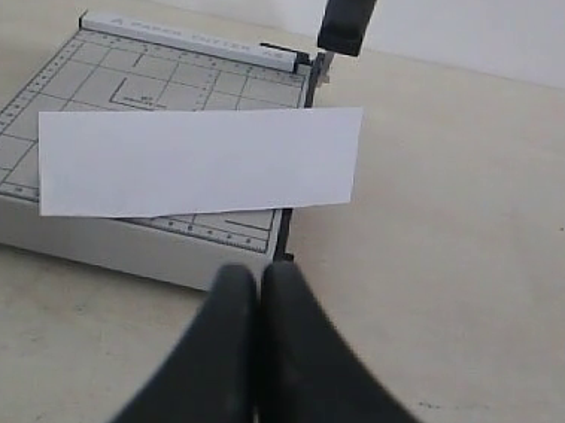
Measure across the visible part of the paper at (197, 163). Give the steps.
True size ~ 18.0 cm
Edges: (41, 165), (355, 161)
Size in the image = sqrt((355 - 41)**2 + (165 - 161)**2) = 314 px
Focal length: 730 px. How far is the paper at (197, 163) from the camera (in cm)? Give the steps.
Depth = focal length * true size / size in the image = 730 * 18.0 / 314 = 41.8 cm
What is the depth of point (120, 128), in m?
0.43
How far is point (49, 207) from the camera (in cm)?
36.6
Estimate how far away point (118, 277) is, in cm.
38.6
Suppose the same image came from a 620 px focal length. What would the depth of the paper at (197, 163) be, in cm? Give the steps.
Depth = focal length * true size / size in the image = 620 * 18.0 / 314 = 35.5 cm
